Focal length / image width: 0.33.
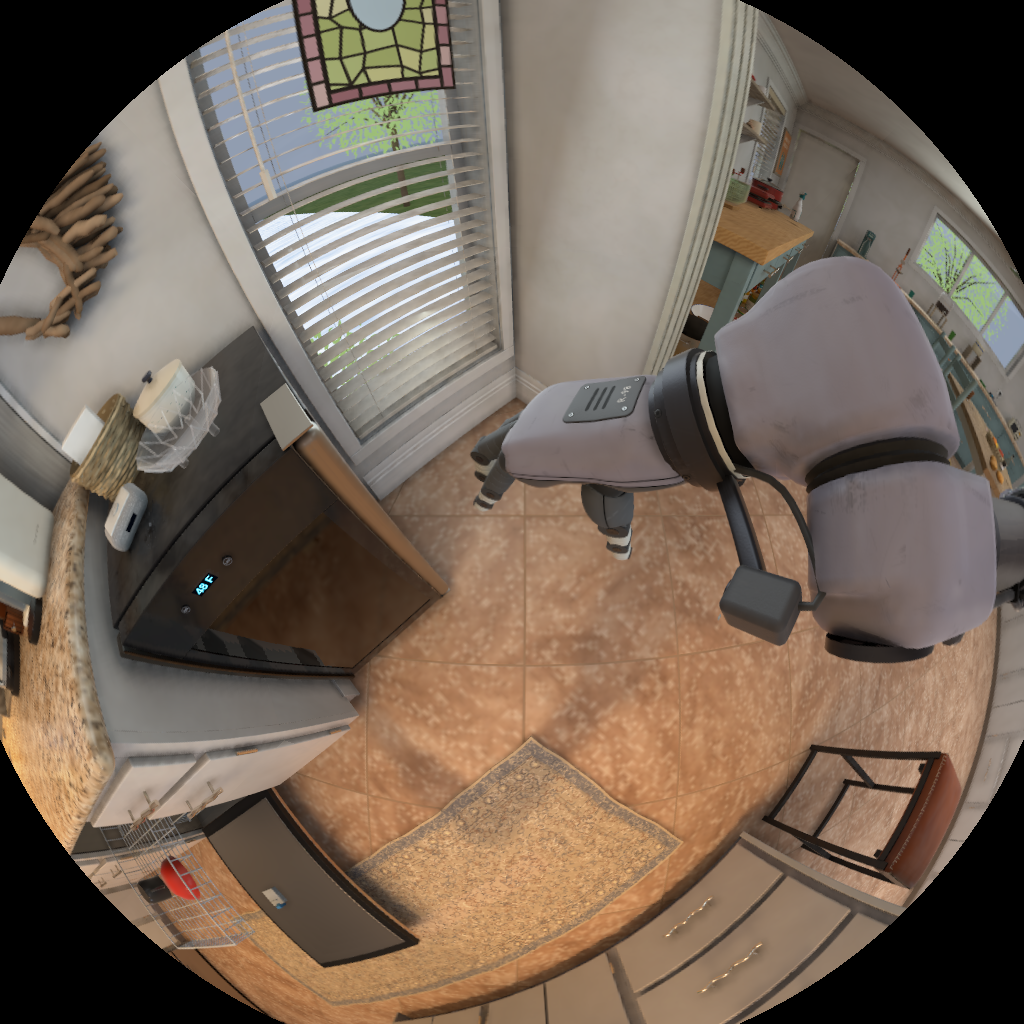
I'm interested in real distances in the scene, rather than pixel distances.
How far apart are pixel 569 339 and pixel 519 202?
470mm

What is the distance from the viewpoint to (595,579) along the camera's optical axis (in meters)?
1.078

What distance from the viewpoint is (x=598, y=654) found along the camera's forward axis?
0.971 m

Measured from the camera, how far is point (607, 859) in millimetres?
642

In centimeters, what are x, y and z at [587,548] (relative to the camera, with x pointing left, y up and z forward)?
(-25.7, -12.4, 112.5)

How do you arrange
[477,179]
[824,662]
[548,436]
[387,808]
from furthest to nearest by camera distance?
[824,662], [387,808], [477,179], [548,436]

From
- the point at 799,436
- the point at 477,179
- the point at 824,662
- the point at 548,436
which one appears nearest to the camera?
the point at 799,436

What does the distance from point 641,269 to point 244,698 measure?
127.4cm

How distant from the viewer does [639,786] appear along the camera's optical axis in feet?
2.514

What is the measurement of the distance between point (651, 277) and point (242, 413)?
33.68 inches

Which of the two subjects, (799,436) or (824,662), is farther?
(824,662)

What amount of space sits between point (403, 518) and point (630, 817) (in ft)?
4.305

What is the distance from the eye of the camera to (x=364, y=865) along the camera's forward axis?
2.026ft

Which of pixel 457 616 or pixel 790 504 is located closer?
pixel 790 504

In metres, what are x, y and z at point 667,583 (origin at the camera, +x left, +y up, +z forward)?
(-0.534, -0.246, 1.059)

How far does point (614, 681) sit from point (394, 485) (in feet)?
3.412

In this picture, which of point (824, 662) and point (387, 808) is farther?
point (824, 662)

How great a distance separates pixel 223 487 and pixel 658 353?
3.102 feet

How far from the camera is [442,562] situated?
1119 millimetres

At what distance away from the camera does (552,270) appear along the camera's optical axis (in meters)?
0.802

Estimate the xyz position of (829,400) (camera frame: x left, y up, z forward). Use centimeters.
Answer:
(-8.9, 3.1, 6.1)

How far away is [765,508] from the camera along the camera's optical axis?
116.4 cm

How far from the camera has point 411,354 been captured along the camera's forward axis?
952 millimetres
